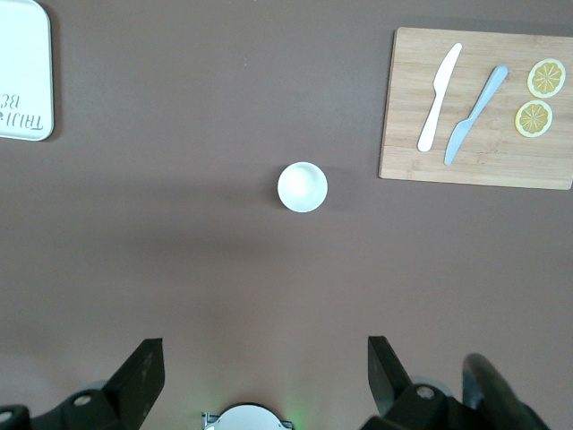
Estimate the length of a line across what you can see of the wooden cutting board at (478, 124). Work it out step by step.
Actual size: about 24.0 cm
Edge pixels: (475, 183), (484, 32)
Size in the image = sqrt((484 - 475)^2 + (183 - 32)^2) = 151 px
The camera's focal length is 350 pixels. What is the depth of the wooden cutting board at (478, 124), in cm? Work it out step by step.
Depth = focal length * actual size / size in the image = 350 * 24.0 / 151 = 55.6 cm
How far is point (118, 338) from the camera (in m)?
0.68
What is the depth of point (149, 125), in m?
0.59
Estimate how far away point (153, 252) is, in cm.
63.7
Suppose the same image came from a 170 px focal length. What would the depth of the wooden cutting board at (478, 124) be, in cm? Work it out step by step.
Depth = focal length * actual size / size in the image = 170 * 24.0 / 151 = 27.0 cm
